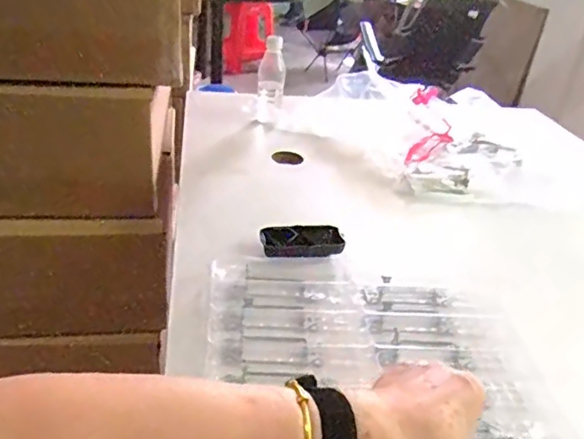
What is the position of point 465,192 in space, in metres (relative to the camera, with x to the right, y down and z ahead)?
(0.295, -0.047, 0.917)

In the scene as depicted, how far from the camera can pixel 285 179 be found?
0.931 m

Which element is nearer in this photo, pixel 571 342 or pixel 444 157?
pixel 571 342

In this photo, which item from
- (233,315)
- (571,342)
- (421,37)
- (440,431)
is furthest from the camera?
(421,37)

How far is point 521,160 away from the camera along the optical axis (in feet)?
3.352

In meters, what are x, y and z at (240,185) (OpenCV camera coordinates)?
(-0.083, -0.056, 0.879)

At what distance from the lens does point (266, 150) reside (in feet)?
3.367

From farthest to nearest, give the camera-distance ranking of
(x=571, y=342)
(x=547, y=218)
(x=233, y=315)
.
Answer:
(x=547, y=218), (x=571, y=342), (x=233, y=315)

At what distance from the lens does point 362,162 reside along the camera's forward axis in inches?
38.55

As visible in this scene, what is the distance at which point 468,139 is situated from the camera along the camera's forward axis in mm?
1068

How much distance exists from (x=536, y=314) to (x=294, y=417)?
19.57 inches

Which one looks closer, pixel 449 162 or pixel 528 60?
pixel 449 162

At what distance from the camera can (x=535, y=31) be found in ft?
8.447

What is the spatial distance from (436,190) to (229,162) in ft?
1.180

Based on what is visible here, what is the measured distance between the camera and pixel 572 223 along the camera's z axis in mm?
891

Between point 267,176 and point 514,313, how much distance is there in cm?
44.9

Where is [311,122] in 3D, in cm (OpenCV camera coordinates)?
(4.1, -19.8, 110.4)

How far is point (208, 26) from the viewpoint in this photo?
2728 mm

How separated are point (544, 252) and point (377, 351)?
40.5cm

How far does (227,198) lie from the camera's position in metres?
0.831

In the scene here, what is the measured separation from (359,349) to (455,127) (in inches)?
26.74

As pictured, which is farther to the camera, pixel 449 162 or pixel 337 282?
pixel 449 162

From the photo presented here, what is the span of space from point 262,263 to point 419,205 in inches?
13.36
